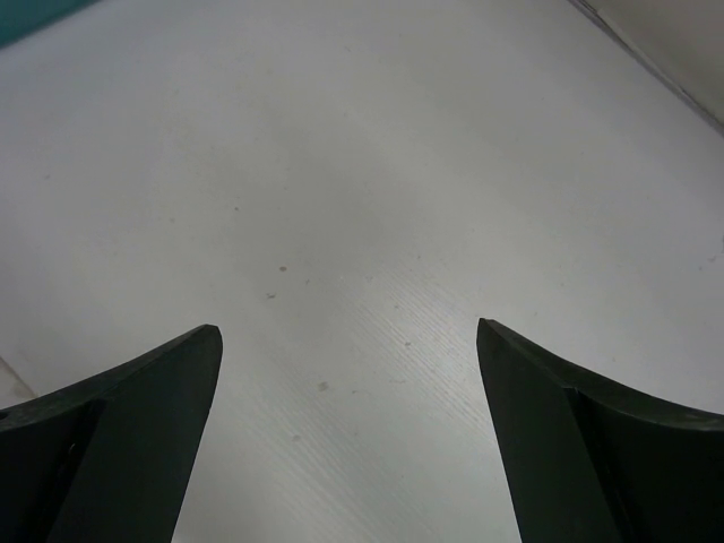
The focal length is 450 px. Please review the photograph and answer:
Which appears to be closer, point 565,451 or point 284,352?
point 565,451

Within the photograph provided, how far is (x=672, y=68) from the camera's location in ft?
1.764

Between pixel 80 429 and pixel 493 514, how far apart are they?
14.57 inches

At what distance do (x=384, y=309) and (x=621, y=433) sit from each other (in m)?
0.333

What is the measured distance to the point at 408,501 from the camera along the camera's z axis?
0.358 m

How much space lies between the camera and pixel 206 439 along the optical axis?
0.347m

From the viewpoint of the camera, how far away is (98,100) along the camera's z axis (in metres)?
0.413

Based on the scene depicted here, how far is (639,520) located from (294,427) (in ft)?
1.053

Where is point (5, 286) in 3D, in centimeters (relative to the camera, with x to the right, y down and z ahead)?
(-28.9, 1.0, 35.5)

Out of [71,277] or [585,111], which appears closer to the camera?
[71,277]

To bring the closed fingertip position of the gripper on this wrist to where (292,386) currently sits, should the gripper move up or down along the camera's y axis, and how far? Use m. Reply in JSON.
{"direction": "down", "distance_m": 0.073}

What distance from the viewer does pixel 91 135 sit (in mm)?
402

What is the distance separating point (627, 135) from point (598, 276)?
182 mm

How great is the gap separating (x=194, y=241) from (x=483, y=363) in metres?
0.314

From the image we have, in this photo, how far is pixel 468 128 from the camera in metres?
0.468

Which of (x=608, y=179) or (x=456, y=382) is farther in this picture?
(x=608, y=179)

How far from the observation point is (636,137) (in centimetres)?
50.3

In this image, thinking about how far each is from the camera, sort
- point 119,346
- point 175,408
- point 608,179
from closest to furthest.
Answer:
point 175,408 → point 119,346 → point 608,179

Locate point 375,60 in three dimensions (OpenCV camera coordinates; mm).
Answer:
(11, -228, 474)

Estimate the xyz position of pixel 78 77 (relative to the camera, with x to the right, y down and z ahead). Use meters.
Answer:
(-0.269, -0.185, 0.416)

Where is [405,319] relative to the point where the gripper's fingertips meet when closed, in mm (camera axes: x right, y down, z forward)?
(42, 21, 250)

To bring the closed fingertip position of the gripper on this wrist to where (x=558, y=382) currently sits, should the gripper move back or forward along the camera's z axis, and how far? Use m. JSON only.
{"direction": "back", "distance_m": 0.060}

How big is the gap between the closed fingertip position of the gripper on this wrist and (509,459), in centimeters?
6.1

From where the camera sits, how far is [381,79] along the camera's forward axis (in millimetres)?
469

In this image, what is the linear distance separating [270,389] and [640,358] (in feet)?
1.141

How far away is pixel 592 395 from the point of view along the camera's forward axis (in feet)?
0.270

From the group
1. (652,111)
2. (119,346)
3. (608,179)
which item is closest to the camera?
(119,346)
